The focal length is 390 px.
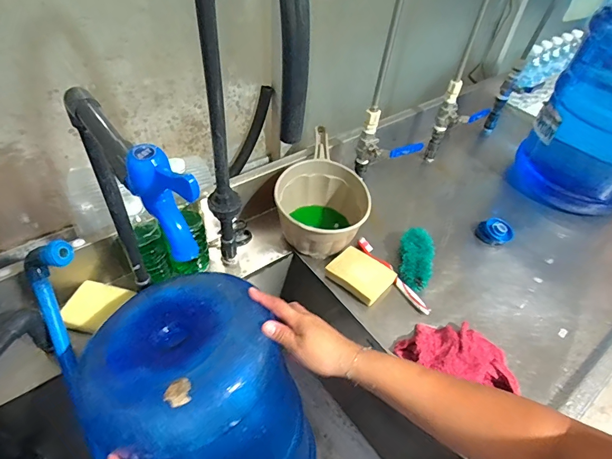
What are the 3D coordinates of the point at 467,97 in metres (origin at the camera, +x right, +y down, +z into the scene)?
(0.395, -0.322, 0.957)

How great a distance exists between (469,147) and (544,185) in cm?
23.6

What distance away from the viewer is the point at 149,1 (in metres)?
0.58

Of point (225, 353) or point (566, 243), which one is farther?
point (566, 243)

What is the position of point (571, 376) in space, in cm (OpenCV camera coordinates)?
(40.7, 22.6, 60.1)

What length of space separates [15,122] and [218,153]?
310 millimetres

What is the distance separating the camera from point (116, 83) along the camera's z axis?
2.006 ft

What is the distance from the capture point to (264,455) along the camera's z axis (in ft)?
1.95

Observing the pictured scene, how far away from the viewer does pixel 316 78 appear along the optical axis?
79.7 centimetres

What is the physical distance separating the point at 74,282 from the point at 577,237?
0.97 m

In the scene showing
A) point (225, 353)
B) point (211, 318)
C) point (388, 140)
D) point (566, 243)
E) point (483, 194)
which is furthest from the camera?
point (388, 140)

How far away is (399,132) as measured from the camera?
97.8cm

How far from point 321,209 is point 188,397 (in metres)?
0.48

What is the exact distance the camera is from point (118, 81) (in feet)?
2.01

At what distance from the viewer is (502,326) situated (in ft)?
2.18

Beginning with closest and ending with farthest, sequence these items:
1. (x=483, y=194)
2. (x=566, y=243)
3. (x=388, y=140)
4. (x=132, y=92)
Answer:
(x=132, y=92)
(x=566, y=243)
(x=483, y=194)
(x=388, y=140)

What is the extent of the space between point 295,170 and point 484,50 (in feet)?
2.36

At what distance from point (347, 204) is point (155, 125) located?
1.255ft

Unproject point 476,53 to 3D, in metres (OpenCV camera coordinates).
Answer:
(0.478, -0.496, 1.101)

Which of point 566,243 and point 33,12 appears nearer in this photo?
point 33,12

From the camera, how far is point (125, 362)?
0.46 m

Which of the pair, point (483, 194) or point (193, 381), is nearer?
point (193, 381)

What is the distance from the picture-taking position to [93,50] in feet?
1.86
